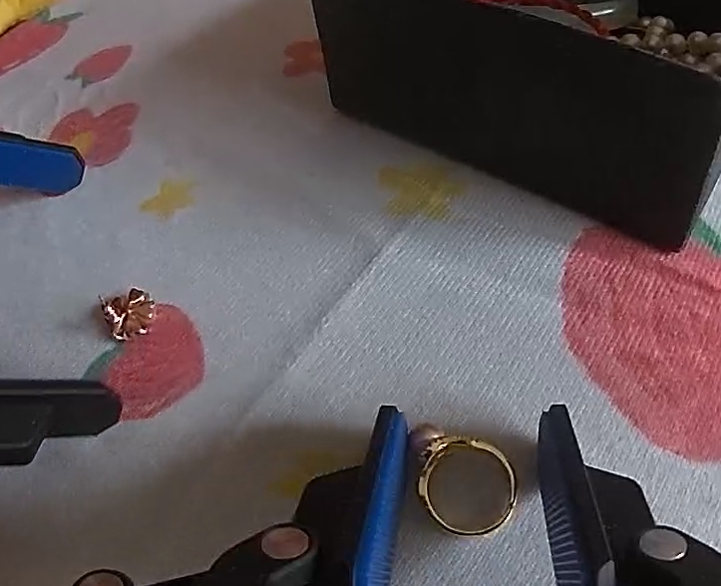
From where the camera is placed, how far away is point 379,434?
0.365 ft

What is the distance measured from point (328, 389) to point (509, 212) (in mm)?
71

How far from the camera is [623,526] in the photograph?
7.9cm

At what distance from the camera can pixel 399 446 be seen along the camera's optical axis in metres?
0.110

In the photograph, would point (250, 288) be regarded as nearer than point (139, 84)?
Yes

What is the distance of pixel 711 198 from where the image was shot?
0.160 meters

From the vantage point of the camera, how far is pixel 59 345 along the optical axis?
162 mm

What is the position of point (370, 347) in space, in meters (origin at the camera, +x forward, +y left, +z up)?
(0.147, -0.002, -0.013)

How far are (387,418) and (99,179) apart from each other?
0.490 ft

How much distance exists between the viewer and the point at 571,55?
12.8cm

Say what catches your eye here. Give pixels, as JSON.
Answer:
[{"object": "gold ring", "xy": [466, 482]}]

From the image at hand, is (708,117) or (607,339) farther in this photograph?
(607,339)

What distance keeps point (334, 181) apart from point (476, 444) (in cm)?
9.6

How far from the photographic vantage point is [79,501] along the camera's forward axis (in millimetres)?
132

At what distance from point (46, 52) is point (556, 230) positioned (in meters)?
0.291

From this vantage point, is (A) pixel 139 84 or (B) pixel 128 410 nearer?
(B) pixel 128 410

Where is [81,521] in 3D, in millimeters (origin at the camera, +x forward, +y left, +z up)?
(129, 68, -53)

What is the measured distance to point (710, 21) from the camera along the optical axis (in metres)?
0.192
